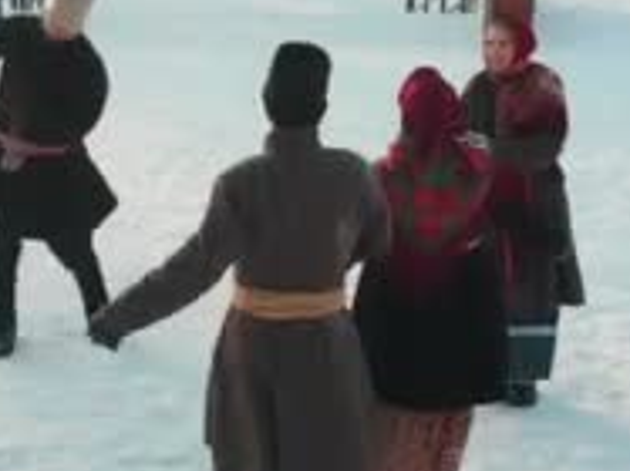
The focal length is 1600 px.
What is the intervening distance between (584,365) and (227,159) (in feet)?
12.2

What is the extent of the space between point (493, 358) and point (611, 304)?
2756 mm

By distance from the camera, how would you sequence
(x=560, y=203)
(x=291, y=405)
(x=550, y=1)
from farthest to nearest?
1. (x=550, y=1)
2. (x=560, y=203)
3. (x=291, y=405)

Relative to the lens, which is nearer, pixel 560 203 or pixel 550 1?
pixel 560 203

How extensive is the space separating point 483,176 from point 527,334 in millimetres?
1540

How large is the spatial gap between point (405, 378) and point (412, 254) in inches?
14.0

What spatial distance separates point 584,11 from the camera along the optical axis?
631 inches

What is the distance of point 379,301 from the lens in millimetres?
4389

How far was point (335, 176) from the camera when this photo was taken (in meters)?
3.85

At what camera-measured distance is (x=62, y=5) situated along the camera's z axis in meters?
5.64

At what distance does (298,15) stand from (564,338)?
9910 mm

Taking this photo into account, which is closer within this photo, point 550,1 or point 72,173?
point 72,173

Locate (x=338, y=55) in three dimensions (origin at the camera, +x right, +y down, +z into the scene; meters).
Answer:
(0.19, -1.51, 13.50)

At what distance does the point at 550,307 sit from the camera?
566 centimetres

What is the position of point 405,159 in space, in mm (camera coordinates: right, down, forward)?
(239, -199, 4245)

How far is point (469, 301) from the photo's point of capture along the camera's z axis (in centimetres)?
441

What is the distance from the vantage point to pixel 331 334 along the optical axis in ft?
12.9

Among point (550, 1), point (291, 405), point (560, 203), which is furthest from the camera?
point (550, 1)

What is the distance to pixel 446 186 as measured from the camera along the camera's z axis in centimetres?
424

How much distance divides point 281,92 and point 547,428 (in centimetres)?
235

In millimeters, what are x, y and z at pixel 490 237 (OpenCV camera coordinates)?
(511, 6, 4702)

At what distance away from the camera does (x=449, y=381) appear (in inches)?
174
